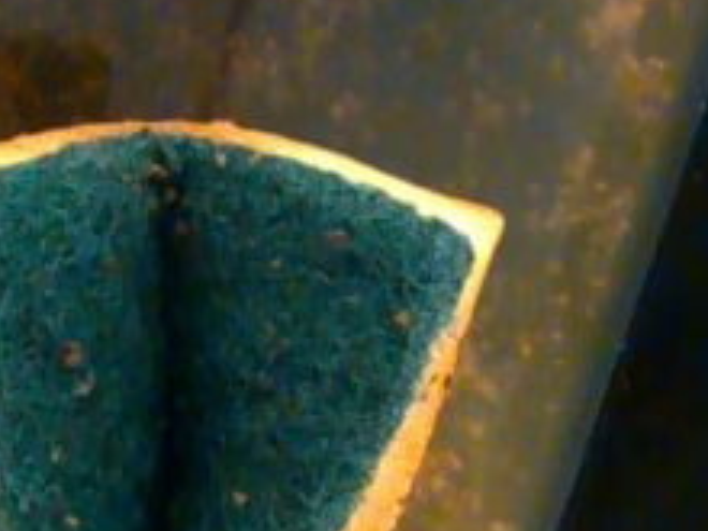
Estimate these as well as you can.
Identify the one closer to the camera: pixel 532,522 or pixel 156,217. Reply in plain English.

Of pixel 532,522 and pixel 156,217, the camera is closer to pixel 156,217.

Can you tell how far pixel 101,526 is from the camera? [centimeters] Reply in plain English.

Measured from the camera, pixel 101,526 is 8.1cm away.

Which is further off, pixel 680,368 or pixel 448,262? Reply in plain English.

Comparing pixel 680,368 with pixel 448,262, the object at greater depth is pixel 680,368.

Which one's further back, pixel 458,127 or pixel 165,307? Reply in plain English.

Of the two, pixel 458,127 and pixel 165,307, the farther is pixel 458,127.

